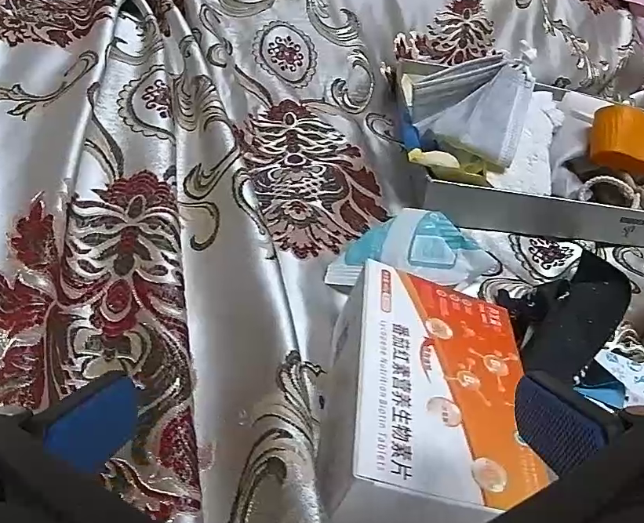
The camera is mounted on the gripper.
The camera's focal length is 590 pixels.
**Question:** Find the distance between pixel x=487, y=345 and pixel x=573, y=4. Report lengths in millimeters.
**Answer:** 570 mm

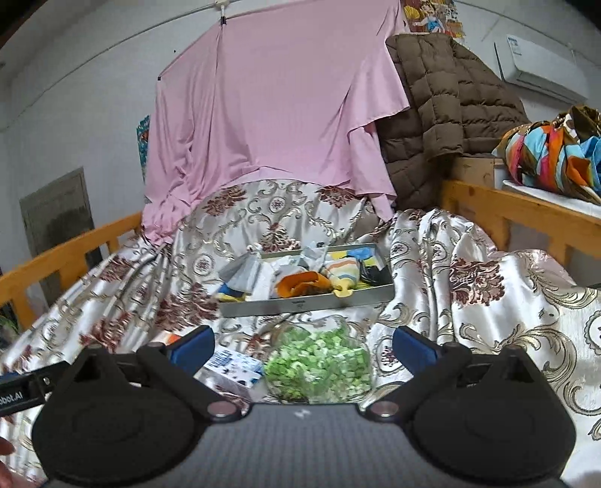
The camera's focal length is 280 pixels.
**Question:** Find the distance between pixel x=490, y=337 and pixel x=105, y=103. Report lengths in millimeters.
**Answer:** 1890 mm

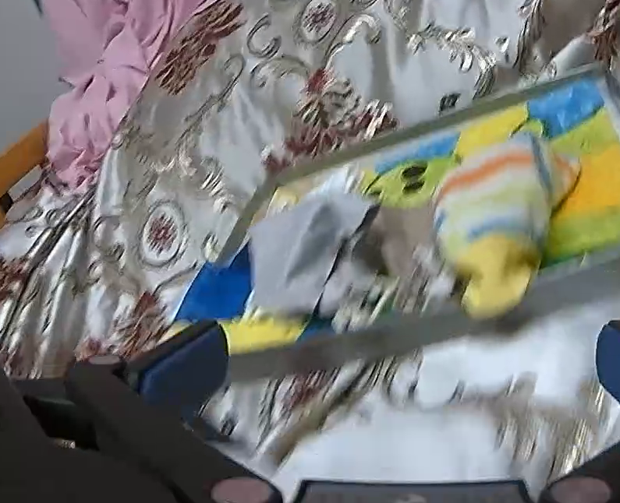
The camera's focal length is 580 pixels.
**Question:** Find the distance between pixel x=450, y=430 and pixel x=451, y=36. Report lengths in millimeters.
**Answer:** 381 mm

